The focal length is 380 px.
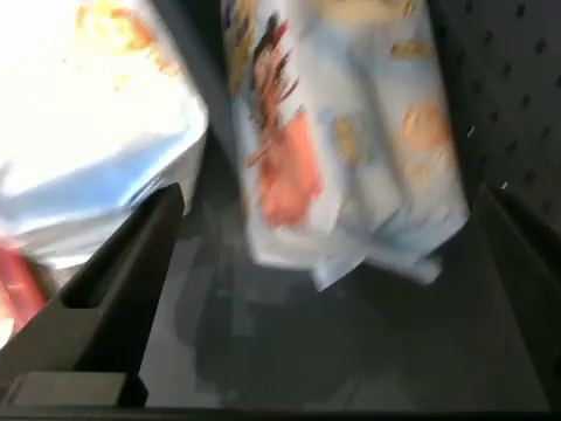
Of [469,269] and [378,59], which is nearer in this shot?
[378,59]

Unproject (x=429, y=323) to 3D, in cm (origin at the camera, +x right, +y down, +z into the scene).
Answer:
(9.7, 7.4, 24.4)

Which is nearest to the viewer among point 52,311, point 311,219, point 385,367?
point 52,311

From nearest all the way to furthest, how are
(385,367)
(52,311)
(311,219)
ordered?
(52,311) < (311,219) < (385,367)

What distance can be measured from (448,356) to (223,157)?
19.1 cm

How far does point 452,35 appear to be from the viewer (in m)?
0.28

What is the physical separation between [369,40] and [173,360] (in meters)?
0.18

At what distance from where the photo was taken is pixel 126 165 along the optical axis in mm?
112

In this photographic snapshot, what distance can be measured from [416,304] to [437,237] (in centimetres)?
9.1

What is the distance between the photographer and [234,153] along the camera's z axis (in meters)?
0.23

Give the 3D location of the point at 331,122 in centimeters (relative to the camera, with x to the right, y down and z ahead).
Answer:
(2.0, -3.5, 15.3)

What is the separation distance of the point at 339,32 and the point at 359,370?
180 mm

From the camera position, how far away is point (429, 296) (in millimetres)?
250

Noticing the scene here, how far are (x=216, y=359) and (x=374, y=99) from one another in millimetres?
147

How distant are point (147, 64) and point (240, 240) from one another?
123mm

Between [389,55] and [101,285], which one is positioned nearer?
[101,285]

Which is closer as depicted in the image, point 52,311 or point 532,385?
point 52,311

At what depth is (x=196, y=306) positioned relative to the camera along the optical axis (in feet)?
0.66

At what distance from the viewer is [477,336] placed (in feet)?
0.83

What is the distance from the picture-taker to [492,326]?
10.16 inches

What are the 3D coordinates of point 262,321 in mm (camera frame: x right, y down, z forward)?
(-10, 61, 209)

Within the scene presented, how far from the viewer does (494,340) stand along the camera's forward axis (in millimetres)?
255

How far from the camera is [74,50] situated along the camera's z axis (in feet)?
0.35
